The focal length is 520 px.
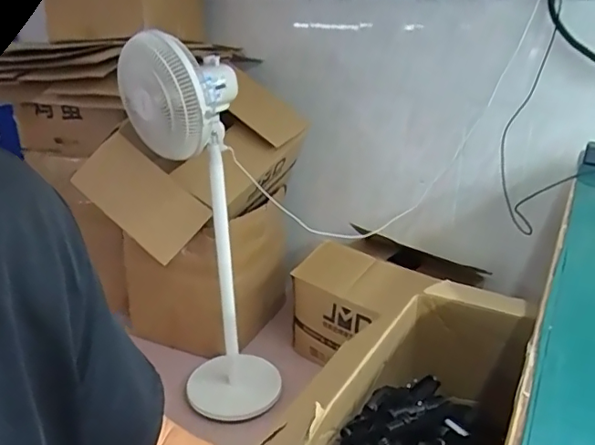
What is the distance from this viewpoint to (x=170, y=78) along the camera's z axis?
3.619ft

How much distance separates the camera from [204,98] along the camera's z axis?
1114mm

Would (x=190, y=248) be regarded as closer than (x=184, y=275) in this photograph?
Yes

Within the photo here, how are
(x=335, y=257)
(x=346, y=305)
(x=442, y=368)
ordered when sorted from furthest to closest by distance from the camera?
(x=335, y=257)
(x=346, y=305)
(x=442, y=368)

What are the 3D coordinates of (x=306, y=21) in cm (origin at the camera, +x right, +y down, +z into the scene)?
(3.6, -84.2, 215.8)

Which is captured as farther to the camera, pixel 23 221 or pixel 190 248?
pixel 190 248

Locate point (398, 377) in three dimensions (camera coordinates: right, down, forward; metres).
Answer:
(0.188, 0.288, 0.961)

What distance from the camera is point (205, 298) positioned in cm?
174.7

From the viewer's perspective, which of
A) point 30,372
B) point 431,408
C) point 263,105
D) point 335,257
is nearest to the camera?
point 30,372

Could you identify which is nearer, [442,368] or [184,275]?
[442,368]

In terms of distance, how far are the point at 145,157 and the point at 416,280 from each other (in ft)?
2.977

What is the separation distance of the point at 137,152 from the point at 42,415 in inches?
54.78

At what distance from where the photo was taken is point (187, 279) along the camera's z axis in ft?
5.791

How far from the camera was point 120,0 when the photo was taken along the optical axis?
5.723ft

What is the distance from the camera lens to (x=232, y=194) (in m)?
1.420

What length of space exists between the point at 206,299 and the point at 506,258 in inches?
38.10

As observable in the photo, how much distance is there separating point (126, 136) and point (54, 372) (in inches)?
55.18

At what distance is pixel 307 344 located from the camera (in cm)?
175.1

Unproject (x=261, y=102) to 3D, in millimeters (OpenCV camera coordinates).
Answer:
(-122, -405, 1741)

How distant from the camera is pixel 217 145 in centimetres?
130.2

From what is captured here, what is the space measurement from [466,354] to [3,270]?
850 millimetres

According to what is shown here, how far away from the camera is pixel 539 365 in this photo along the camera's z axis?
56.5 cm

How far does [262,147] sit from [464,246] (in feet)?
2.397
